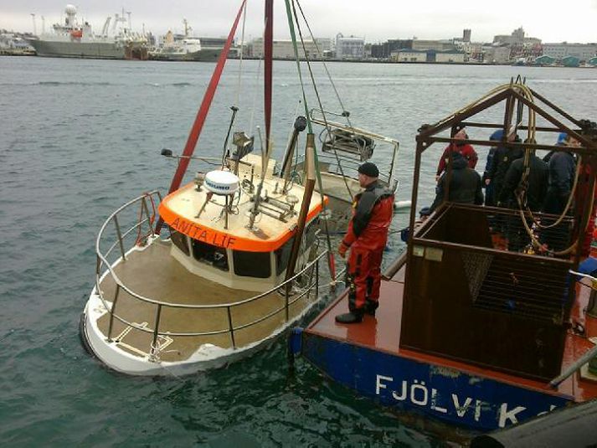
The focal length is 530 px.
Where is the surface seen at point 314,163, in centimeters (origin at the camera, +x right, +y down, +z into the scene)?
(27, -100, 882)

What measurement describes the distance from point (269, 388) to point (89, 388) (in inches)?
111

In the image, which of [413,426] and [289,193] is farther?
[289,193]

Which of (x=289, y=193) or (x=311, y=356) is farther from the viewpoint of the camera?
(x=289, y=193)

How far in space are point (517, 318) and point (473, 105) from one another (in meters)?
2.52

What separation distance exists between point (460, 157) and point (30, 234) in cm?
1259

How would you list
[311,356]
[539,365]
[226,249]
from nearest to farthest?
[539,365] → [311,356] → [226,249]

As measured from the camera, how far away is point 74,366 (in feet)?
29.4

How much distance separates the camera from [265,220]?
945 cm

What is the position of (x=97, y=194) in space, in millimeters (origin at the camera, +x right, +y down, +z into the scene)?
(-7872, -1148, 20734)

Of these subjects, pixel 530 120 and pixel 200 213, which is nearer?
pixel 530 120

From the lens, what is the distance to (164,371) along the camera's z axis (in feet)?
25.8

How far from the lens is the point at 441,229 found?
842cm

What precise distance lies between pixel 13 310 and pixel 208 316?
4.98m

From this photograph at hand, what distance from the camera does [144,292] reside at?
31.0 ft

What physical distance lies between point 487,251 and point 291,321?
4112mm

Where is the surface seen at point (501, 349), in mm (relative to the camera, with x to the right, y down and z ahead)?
(2399, 1487, 6266)

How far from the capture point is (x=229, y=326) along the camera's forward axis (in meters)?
7.90

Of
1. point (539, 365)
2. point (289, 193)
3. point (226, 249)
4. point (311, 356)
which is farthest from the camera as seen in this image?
point (289, 193)

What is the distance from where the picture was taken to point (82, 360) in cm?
909

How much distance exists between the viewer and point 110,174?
24.3 m

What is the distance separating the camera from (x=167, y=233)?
14.7 m

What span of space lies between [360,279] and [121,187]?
16818 mm
